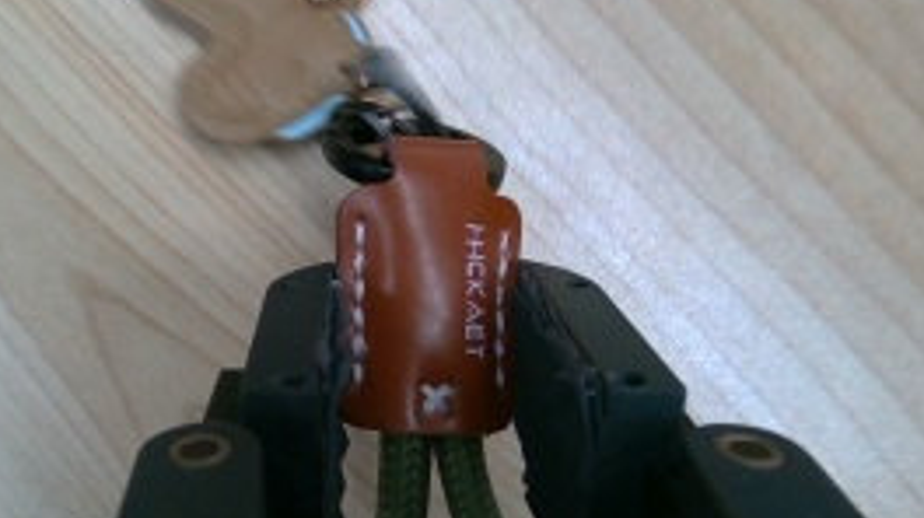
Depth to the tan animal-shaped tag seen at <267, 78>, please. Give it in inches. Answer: ~5.1 inches
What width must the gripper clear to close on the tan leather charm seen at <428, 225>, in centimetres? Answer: ~2.2 centimetres
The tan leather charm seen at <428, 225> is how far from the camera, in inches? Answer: ~3.7 inches
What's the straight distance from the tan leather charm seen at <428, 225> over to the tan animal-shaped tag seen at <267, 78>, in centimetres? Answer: ~5.1 centimetres
